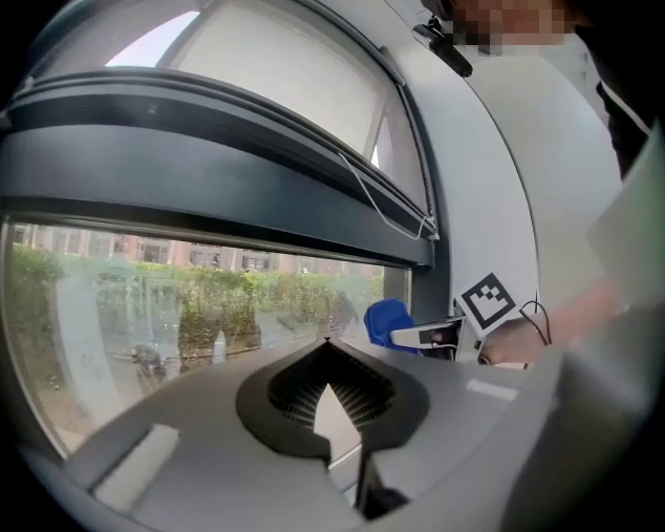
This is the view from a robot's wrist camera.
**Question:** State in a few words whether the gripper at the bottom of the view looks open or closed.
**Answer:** Unclear, jaws not plainly visible

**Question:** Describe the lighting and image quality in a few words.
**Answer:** Daylit, fisheye distortion, slightly soft

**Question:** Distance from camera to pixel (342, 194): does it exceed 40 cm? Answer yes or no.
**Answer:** No

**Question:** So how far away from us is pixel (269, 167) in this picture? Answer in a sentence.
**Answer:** From the look of it, pixel (269, 167) is 12.3 cm from the camera.

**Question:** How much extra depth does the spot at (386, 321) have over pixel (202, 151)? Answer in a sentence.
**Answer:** From the viewpoint, the spot at (386, 321) is farther than pixel (202, 151) by approximately 17.3 cm.

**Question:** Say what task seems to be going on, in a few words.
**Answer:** Possibly cleaning or wiping a window

